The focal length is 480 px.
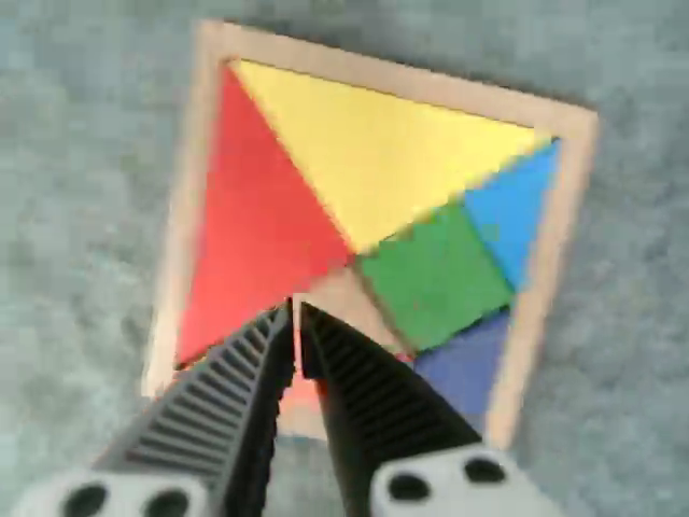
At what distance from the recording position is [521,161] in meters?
0.146

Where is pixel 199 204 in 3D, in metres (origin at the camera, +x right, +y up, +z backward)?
(-0.046, 0.020, -0.157)

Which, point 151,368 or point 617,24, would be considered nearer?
point 617,24

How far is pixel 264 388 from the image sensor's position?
0.100m

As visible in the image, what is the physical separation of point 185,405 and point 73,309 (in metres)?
0.099

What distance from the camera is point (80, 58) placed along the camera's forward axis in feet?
0.499

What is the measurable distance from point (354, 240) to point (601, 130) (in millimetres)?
80

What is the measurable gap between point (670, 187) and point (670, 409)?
7.1 cm

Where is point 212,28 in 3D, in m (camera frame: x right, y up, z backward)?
(-0.040, 0.072, -0.147)

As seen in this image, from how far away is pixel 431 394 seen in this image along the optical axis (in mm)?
94

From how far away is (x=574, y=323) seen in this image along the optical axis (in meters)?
0.155

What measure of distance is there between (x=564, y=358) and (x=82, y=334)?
0.531ft

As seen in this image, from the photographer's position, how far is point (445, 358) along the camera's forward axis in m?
0.158

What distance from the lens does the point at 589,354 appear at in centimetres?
15.6

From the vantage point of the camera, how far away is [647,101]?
14.2cm

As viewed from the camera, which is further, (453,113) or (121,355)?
(121,355)

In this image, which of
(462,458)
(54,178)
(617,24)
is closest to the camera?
(462,458)
